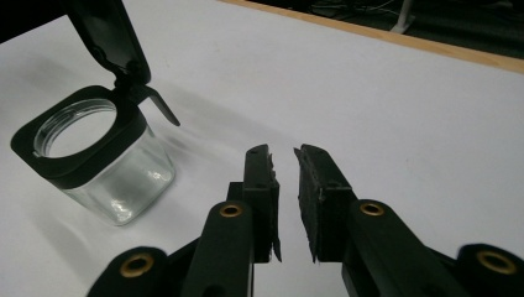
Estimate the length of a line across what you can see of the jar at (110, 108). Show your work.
True size ≈ 12.0 cm
Edge pixels: (77, 201), (137, 37)
Apparent size = √((137 - 77)² + (201 - 37)²) = 175 px
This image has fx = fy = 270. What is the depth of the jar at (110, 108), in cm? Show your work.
Depth = focal length × true size / apparent size = 270 × 12.0 / 175 = 18.5 cm
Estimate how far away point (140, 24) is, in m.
0.46
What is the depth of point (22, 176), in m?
0.27
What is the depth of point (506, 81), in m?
0.29
